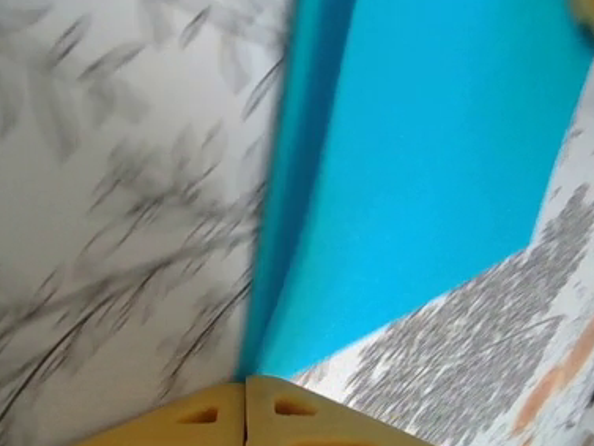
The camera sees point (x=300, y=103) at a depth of 8 centimetres.
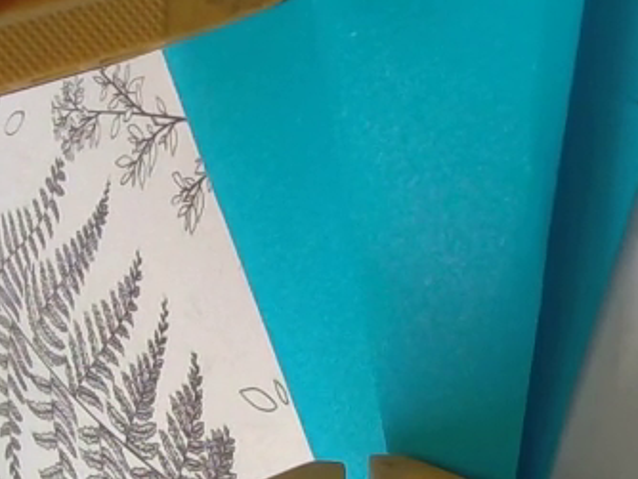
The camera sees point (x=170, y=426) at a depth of 14 centimetres.
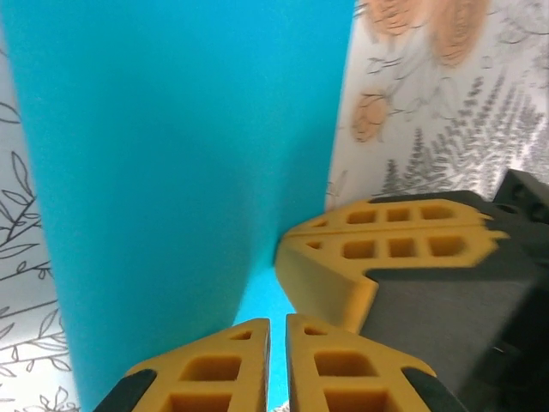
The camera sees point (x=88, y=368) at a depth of 9 centimetres.
